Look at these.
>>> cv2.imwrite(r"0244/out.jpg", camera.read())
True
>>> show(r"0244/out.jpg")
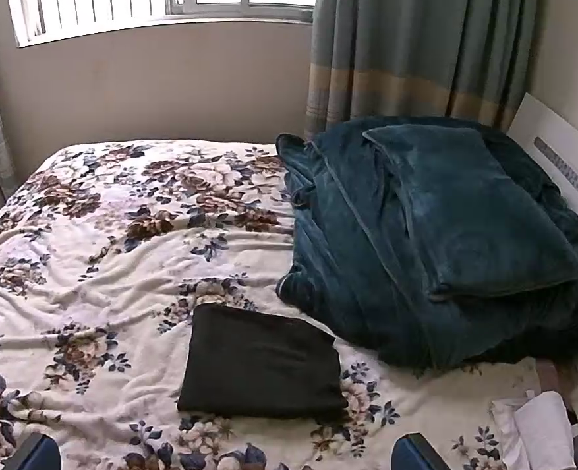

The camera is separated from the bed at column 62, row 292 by 835 mm.
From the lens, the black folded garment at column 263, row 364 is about 725 mm away.
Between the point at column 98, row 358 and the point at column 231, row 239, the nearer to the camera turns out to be the point at column 98, row 358.
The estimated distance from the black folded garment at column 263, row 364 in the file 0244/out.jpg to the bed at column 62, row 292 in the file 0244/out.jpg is 511 mm.
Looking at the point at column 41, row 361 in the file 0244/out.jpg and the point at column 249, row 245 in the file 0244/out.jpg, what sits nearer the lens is the point at column 41, row 361 in the file 0244/out.jpg.
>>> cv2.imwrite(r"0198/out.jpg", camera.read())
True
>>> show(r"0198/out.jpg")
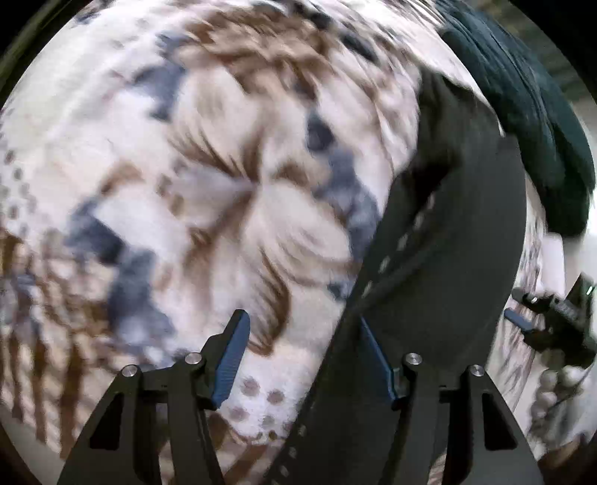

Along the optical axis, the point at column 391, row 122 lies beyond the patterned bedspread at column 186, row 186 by 63 mm.
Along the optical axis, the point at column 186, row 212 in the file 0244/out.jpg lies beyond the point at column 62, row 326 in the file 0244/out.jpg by 359 mm.
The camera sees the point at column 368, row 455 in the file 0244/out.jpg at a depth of 621 mm.
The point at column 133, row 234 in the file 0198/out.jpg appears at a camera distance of 94 mm.
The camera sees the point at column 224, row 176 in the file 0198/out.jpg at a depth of 113 mm.
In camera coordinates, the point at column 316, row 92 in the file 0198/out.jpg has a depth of 138 mm.
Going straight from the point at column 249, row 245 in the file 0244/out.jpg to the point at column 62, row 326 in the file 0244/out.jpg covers 497 mm.
